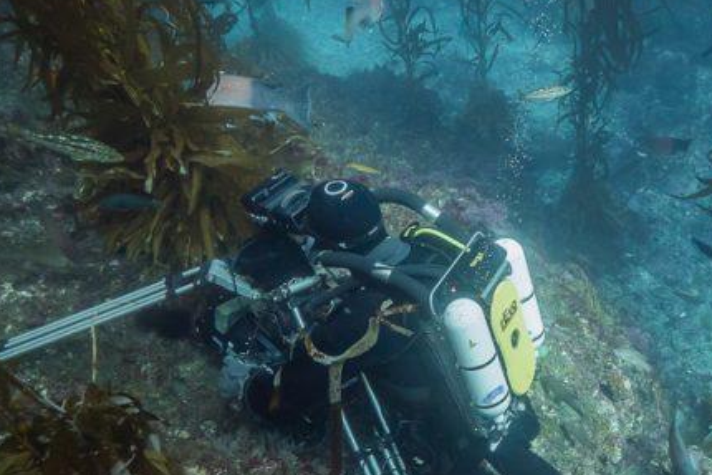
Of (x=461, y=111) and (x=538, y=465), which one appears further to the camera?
(x=461, y=111)

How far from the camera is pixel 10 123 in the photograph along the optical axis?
19.7ft

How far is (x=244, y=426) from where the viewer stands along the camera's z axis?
375 centimetres

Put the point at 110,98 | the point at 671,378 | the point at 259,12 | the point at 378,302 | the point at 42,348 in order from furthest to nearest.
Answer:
the point at 259,12, the point at 671,378, the point at 110,98, the point at 42,348, the point at 378,302

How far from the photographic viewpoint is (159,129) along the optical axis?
15.4 ft

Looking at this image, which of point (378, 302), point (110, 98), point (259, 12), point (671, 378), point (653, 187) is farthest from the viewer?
point (259, 12)

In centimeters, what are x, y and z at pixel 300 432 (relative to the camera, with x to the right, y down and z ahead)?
(-27, 113, 364)

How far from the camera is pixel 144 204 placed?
14.6 ft

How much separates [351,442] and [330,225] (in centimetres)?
113

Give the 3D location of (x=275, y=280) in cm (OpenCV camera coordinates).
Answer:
(-38, 26, 363)

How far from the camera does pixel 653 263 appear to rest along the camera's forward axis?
28.9 feet

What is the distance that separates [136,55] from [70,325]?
185 centimetres

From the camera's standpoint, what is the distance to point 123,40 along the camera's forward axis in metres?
4.45

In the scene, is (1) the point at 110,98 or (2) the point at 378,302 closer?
(2) the point at 378,302

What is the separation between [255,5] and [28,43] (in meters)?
10.5

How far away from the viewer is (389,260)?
11.4ft

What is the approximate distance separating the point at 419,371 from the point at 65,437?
5.39ft

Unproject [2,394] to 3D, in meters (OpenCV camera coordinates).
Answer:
(-1.15, 0.56, 2.44)

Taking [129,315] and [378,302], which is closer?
[378,302]

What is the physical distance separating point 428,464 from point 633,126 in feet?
34.2

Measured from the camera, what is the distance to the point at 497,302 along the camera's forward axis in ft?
10.8

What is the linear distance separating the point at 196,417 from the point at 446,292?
5.32 feet

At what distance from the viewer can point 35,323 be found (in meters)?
4.32
